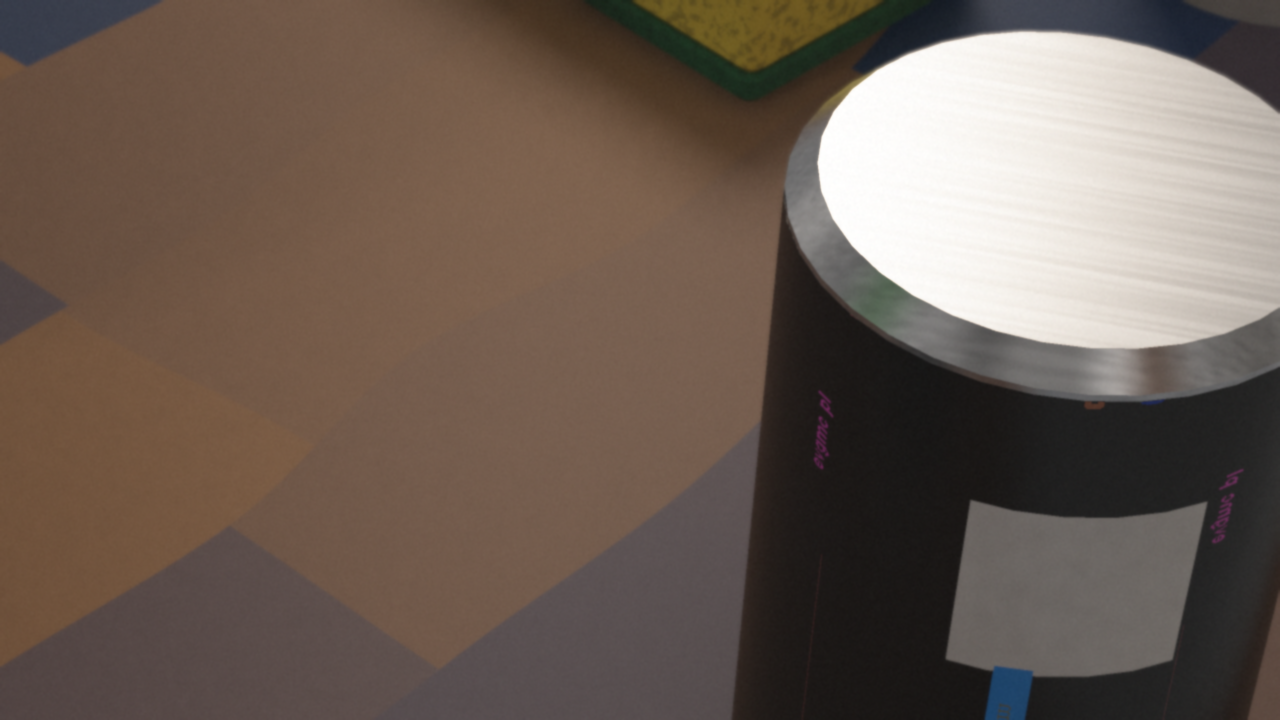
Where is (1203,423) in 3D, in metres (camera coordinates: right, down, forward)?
(0.069, 0.008, 0.401)

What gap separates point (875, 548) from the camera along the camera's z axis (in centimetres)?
42.3

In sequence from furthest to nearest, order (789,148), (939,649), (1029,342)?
(789,148), (939,649), (1029,342)

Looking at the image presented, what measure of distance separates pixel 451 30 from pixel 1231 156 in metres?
0.235

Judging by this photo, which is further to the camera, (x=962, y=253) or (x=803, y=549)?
(x=803, y=549)

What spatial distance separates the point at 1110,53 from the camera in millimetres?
442

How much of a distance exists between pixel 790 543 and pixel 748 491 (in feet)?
0.314

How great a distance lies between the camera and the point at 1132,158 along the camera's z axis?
1.393ft

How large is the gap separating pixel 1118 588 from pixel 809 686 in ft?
0.168

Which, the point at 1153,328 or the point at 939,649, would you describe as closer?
the point at 1153,328

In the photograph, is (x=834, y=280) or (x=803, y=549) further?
(x=803, y=549)

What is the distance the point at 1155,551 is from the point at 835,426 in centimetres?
4.3

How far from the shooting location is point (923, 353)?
400mm

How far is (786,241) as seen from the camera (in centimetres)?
42.0

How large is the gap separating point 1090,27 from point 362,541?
0.200 m

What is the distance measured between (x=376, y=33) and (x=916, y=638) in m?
0.238

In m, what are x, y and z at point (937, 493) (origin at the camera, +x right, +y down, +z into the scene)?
(0.037, 0.017, 0.411)

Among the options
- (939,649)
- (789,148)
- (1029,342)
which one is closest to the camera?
(1029,342)

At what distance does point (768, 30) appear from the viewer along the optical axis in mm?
606

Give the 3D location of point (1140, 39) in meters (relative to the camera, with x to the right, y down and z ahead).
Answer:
(0.097, -0.062, 0.638)

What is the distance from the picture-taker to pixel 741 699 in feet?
1.557

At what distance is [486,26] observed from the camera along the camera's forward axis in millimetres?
631

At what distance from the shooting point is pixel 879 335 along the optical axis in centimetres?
40.3
